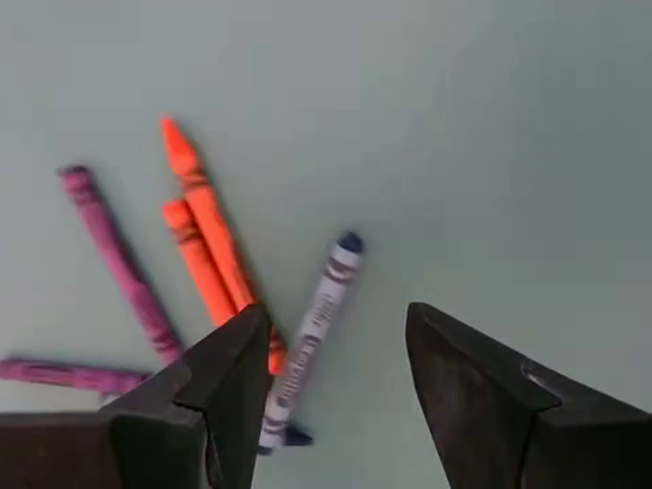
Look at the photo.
[request] Looking at this photo directly, which side of the picture is the pink crayon at pixel (78, 178) on, right or left?
[reply] left
[request] Does the left side of the frame lie nearer to the pink crayon at pixel (78, 178) than the right side does?
[reply] yes
[request] Which gripper side, left or right, should face away from the orange crayon at pixel (177, 212) for a sideways push, as the camera sees it?
[reply] right
